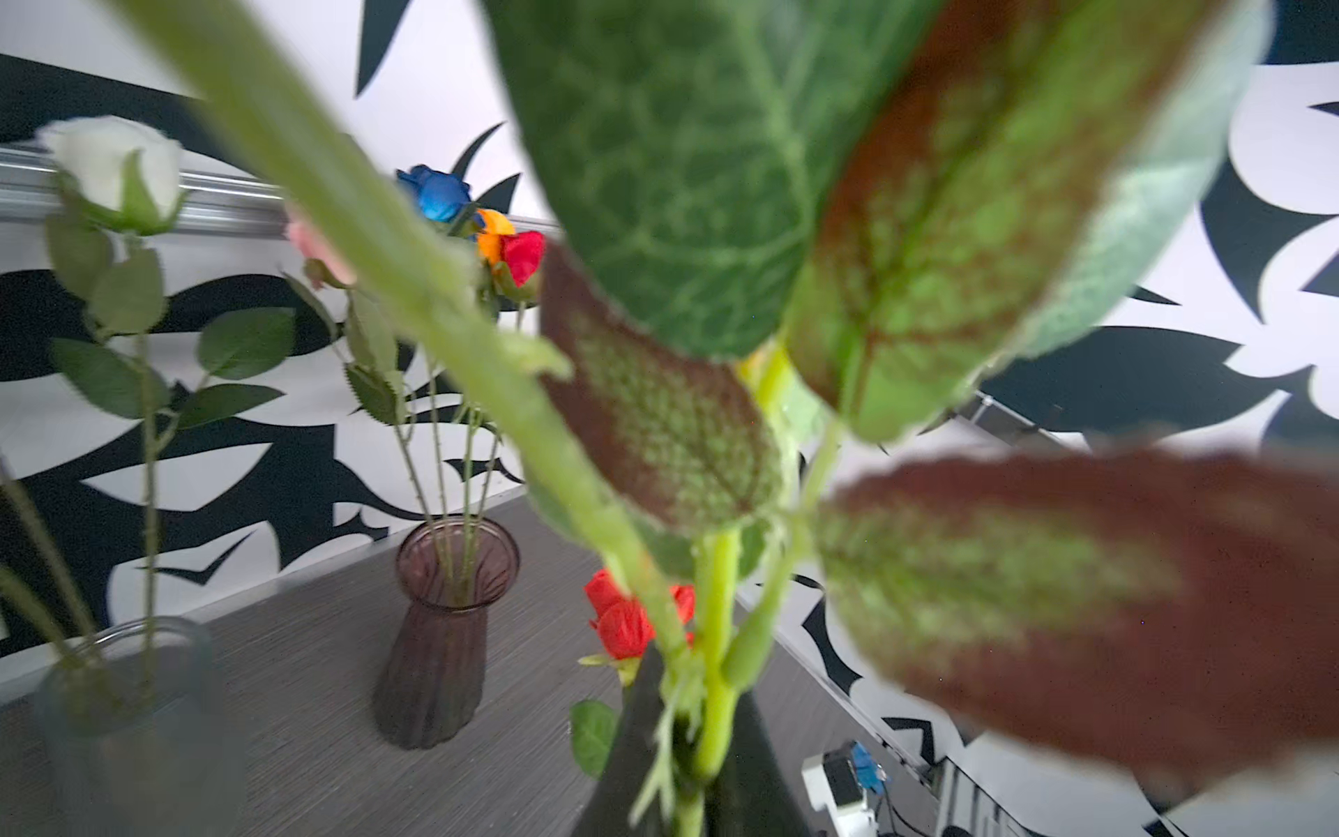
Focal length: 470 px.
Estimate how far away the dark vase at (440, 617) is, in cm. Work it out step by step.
Physical size ≈ 21.6 cm
Edge pixels: (402, 748), (465, 535)
Apparent size = √((465 - 402)² + (748 - 535)²) = 222 px
Depth = focal length × physical size / apparent size = 470 × 21.6 / 222 = 45.7 cm
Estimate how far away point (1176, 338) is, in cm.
49.3
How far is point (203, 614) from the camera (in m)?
0.492
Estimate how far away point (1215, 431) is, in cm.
48.3
